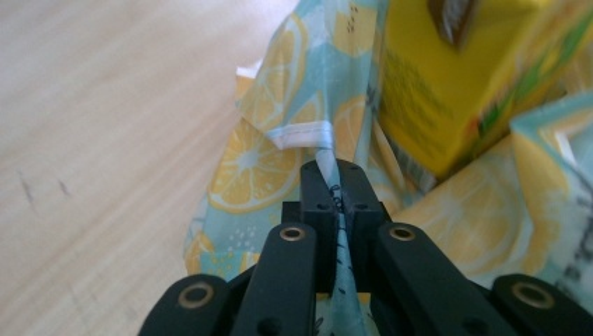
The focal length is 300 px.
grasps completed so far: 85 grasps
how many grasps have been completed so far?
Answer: 85 grasps have been completed so far.
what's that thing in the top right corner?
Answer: a yellow box
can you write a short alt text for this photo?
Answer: a black gripper pinches lemon-print fabric on a pale wooden surface.
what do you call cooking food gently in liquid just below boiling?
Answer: simmering
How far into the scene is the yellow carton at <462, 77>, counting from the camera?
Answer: 0.090 m from the camera.
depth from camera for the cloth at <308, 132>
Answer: Close to 0.109 m.
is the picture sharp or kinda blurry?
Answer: a bit blurry
